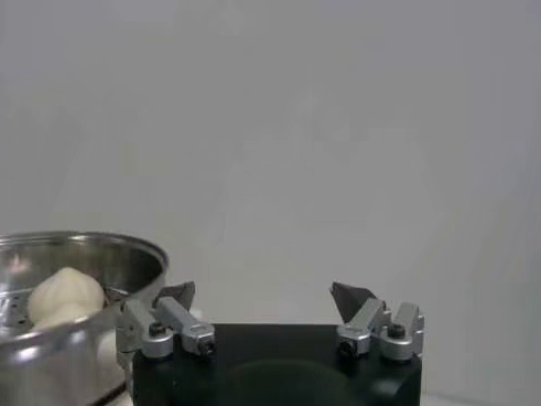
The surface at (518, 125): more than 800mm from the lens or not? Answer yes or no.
no
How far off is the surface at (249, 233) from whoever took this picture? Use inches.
The surface at (249, 233) sits about 22.5in away.
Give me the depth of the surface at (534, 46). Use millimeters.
439mm or so.
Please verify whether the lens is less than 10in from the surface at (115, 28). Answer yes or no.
no
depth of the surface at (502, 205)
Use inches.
About 18.4in from the camera.
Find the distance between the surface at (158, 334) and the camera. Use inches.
5.7in from the camera.
